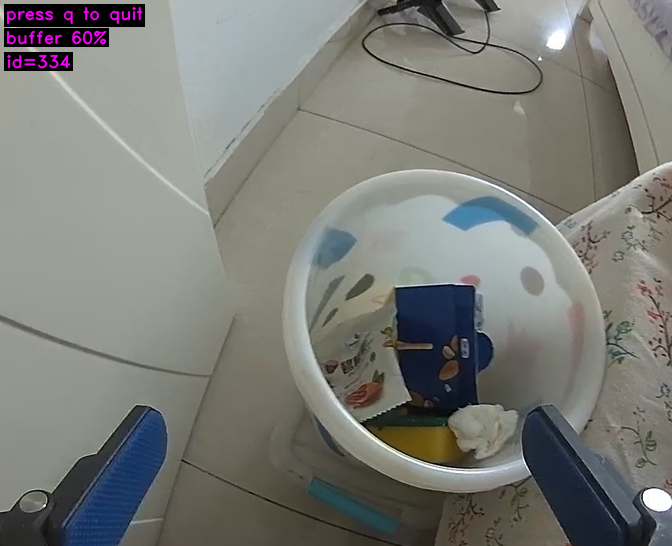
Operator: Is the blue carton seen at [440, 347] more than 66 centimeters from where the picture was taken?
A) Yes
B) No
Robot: B
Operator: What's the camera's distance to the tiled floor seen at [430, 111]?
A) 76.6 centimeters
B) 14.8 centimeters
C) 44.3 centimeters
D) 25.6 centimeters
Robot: A
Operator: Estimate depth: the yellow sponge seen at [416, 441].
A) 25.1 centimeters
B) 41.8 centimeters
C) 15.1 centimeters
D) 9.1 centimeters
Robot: A
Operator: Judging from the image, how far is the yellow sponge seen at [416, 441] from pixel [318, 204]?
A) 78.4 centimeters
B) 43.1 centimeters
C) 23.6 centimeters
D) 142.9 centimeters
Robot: B
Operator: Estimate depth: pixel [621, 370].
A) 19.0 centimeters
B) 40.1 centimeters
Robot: A
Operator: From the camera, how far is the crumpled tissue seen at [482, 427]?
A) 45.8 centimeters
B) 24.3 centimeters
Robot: B
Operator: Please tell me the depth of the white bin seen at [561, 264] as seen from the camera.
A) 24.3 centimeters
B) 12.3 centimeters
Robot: A
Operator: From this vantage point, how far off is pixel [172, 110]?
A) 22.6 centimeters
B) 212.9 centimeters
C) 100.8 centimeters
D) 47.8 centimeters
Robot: A
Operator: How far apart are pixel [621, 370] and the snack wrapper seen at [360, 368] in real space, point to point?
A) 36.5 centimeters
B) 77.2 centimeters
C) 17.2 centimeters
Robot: C
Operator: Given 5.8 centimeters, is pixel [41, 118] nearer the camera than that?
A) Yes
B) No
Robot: B
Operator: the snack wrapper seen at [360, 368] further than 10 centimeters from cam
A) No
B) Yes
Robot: B
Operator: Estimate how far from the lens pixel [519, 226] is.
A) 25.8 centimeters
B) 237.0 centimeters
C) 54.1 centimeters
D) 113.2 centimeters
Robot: A
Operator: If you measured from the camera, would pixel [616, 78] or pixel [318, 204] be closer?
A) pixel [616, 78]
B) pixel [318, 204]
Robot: B
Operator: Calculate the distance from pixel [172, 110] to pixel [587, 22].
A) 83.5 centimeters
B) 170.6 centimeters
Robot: B
